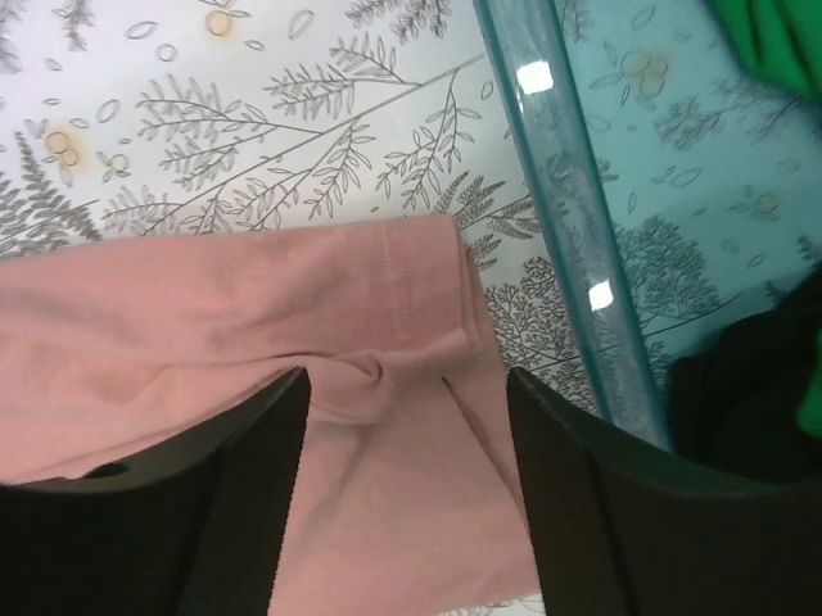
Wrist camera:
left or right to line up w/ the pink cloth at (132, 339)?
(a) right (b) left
b

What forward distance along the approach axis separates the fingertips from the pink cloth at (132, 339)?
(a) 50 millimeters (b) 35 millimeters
b

